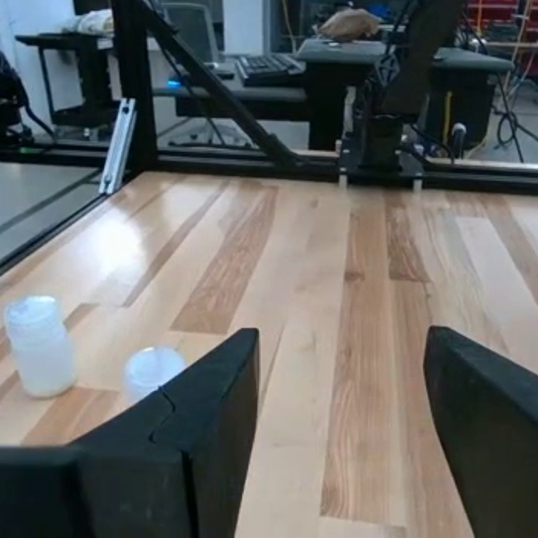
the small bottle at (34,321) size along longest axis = 2.6 in
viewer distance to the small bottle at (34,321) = 11.9 in
